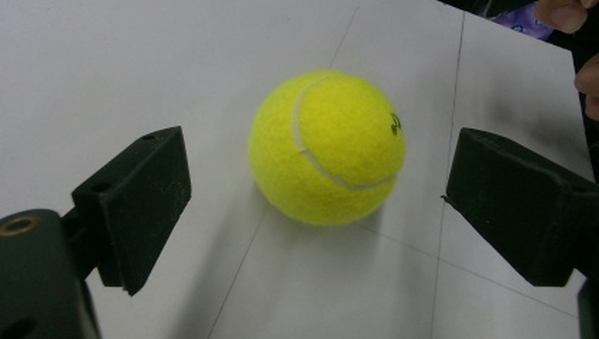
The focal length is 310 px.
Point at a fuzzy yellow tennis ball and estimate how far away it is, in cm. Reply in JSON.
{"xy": [327, 149], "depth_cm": 10.6}
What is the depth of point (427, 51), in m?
0.254
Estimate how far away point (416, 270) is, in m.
0.154
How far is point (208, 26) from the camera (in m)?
0.213
